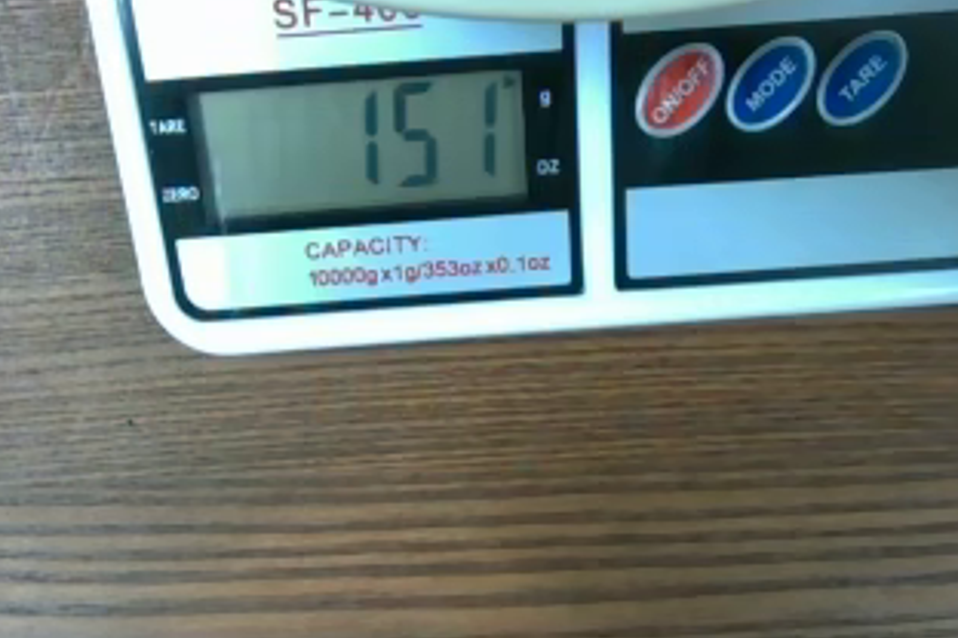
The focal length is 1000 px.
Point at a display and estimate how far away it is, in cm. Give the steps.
Pixel: (382, 142)
Edges: (203, 158), (522, 134)
Span in pixels = √((522 − 203)² + (158 − 134)²) = 320 px
True span ≈ 5.1 cm
Distance = focal length × true span / span in pixels = 1000 × 5.1 / 320 = 15.9 cm
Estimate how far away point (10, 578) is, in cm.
19.7
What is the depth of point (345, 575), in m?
0.198
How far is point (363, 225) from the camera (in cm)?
16.2
